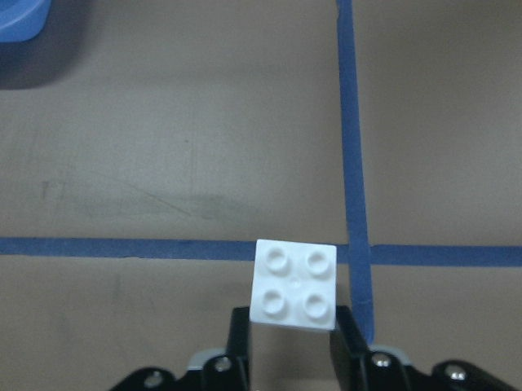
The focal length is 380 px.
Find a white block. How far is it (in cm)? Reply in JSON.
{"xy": [294, 273], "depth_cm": 14.5}
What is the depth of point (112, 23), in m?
0.25
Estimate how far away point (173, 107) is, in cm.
22.5
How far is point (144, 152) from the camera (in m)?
0.21
